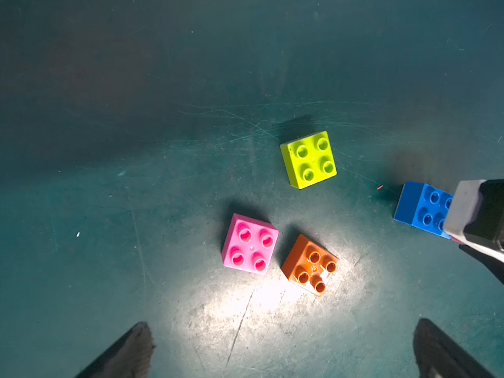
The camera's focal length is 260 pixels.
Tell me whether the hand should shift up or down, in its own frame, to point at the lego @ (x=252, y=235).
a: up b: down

b: down

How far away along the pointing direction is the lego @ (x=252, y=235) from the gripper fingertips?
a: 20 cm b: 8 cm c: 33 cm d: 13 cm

b: 8 cm

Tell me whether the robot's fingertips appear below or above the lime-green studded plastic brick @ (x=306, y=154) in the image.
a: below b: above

a: below

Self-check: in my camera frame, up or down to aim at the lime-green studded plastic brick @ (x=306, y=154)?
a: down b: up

b: up

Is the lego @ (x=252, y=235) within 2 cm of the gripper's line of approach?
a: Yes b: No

b: No

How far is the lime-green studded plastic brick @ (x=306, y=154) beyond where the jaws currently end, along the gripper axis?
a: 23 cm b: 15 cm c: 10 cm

c: 10 cm

